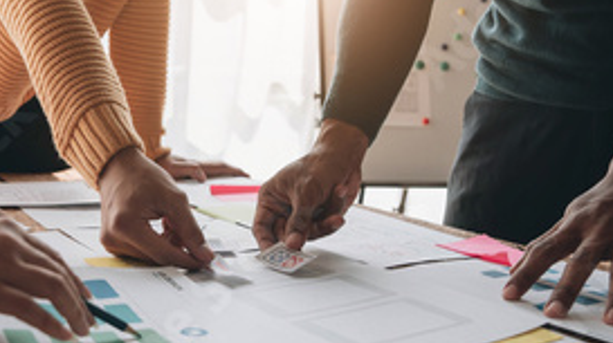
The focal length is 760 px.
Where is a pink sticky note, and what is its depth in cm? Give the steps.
Position in the image: (486, 249)
Opposite edges: (436, 245), (519, 256)
Apparent size = √((519 − 436)² + (256 − 245)²) = 84 px
Actual size ≈ 6.9 cm
Distance = focal length × actual size / apparent size = 760 × 6.9 / 84 = 62.4 cm
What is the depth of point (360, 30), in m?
0.728
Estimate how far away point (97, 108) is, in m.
0.542
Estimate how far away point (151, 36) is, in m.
0.832
